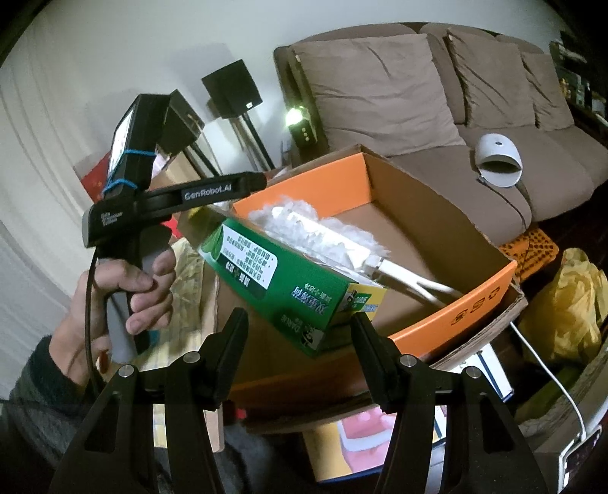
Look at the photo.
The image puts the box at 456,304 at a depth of five inches.
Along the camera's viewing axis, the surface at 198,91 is thirty-three inches out.
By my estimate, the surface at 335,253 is ten inches from the camera.
